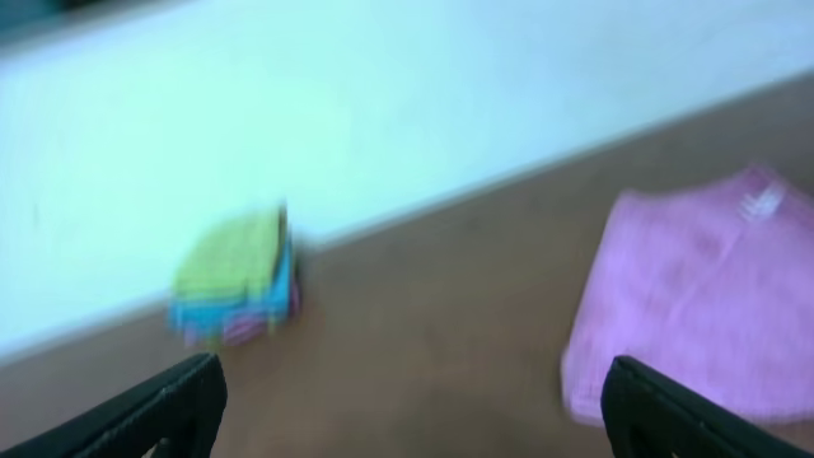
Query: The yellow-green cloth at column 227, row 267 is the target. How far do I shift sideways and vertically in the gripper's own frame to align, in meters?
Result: 0.214 left / 0.178 down
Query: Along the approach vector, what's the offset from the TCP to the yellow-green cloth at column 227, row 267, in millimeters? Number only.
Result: 339
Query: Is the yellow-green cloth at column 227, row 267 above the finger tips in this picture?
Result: yes
